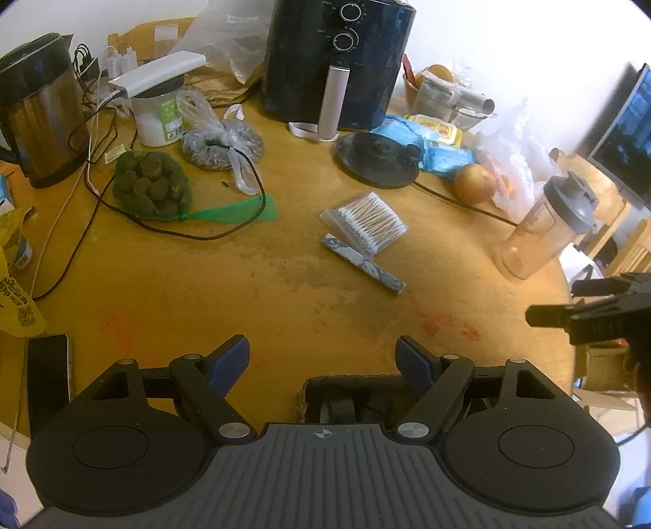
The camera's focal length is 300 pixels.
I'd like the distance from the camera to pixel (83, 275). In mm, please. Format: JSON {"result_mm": 300}
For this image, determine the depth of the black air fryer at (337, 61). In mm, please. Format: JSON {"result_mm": 405}
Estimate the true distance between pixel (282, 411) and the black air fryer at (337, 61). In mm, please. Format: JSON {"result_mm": 500}
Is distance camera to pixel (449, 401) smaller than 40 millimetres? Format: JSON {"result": false}
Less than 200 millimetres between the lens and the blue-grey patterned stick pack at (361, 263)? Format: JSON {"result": false}
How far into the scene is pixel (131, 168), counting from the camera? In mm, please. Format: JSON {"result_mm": 352}
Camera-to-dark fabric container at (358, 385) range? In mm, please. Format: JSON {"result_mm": 239}
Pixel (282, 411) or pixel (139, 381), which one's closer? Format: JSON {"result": "pixel (139, 381)"}
